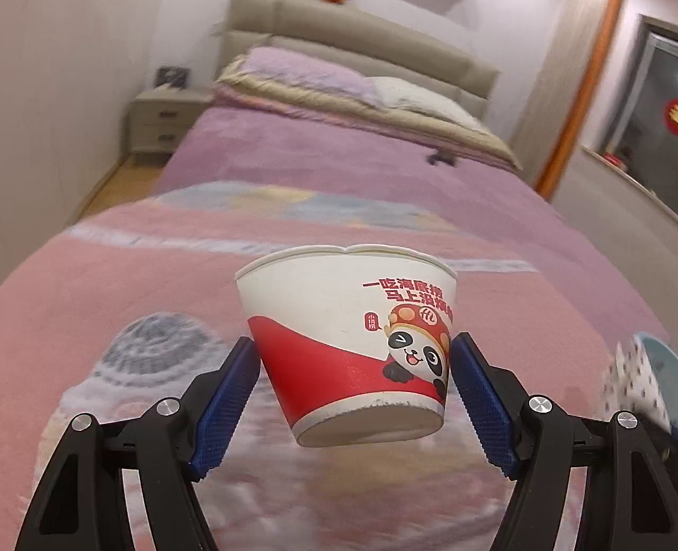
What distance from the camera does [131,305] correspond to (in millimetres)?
173

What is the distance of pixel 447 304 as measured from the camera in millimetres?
122

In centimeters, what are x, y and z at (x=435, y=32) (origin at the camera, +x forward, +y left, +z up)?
(173.9, -65.8, 169.4)

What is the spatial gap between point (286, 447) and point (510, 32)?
9.435 ft

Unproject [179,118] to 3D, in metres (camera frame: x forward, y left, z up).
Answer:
(1.544, 0.928, 0.878)

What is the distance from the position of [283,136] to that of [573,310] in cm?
102.2

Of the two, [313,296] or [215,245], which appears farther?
[215,245]

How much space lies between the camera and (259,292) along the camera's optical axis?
12.1 centimetres

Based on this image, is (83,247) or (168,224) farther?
(168,224)

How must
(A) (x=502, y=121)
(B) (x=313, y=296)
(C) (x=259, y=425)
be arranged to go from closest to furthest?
(B) (x=313, y=296)
(C) (x=259, y=425)
(A) (x=502, y=121)

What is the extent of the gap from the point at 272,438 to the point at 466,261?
0.240 m

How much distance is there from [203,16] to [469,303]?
7.345ft

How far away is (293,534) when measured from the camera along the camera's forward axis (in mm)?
113

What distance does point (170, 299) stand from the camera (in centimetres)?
18.7

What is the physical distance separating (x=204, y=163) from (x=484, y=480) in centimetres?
84.5

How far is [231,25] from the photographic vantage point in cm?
139.7

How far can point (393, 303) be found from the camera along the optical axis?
4.19 inches

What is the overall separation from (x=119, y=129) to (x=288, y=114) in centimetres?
109.8

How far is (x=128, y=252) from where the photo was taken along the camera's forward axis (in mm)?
201

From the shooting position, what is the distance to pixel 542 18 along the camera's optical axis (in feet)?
5.363

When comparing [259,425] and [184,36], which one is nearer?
[259,425]

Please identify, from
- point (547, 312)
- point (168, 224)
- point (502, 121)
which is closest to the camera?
point (168, 224)

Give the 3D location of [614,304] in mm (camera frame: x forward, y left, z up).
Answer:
(782, -899, -113)
